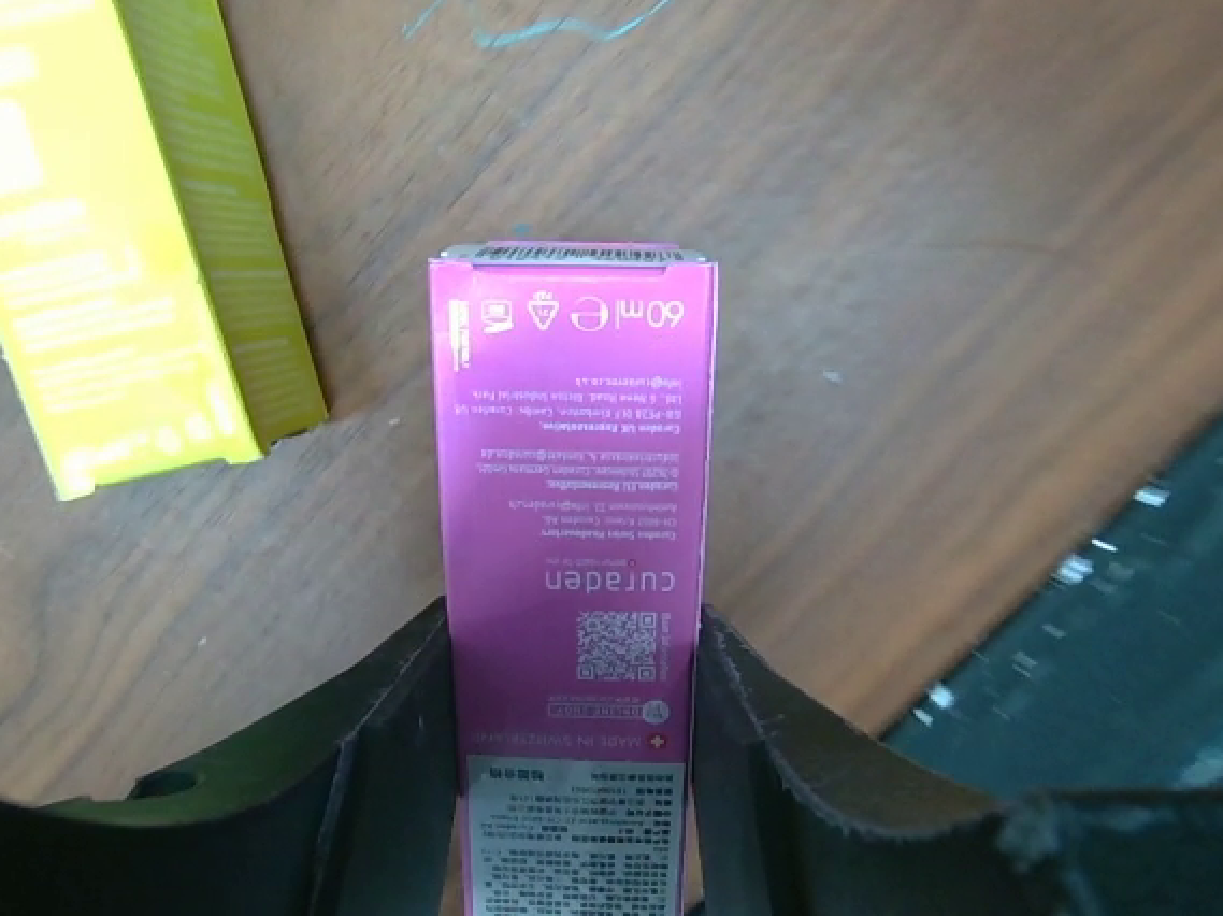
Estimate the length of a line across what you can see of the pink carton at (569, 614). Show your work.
Physical span: about 3.6 cm
Opposite edges: (450, 614), (697, 614)
Span in the image = 697 - 450 = 247 px
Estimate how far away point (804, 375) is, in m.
0.178
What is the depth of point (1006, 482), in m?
0.186
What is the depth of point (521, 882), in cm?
13.8
